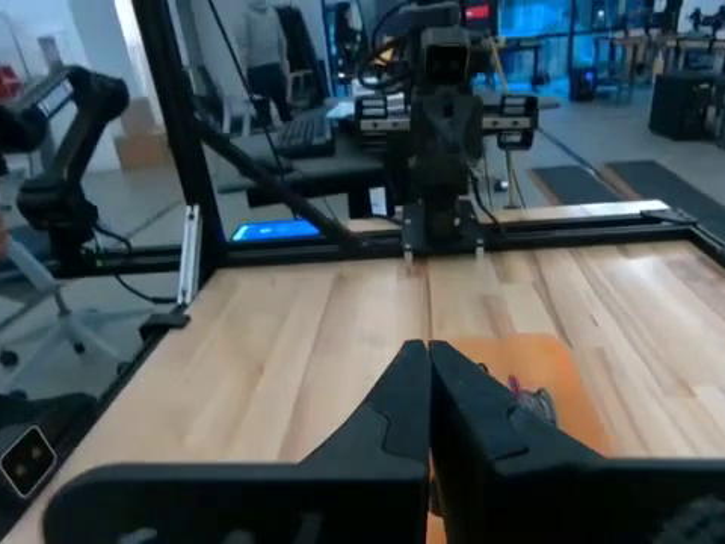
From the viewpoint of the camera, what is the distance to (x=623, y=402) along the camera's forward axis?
0.43 metres

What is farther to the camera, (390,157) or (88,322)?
(88,322)

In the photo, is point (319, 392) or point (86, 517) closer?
point (86, 517)

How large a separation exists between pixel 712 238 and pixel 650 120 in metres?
5.01

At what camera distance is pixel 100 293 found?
97.97 inches

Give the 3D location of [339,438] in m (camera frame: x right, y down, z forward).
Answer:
(-0.003, 0.022, 0.064)

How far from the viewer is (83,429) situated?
0.47 m

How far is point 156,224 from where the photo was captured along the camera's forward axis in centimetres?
369.2

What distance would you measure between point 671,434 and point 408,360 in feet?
1.31

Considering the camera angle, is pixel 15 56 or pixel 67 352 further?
pixel 15 56

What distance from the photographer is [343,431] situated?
0.216 feet

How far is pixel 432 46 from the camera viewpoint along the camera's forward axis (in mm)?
464

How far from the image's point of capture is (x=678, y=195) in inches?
123.79

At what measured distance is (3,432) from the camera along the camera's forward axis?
411 millimetres

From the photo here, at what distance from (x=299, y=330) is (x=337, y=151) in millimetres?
664

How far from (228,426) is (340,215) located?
2.230 ft

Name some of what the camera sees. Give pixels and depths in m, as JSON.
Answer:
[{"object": "bin", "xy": [555, 370], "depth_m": 0.472}]

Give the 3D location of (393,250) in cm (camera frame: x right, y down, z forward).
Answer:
(4.9, -3.4, 75.7)
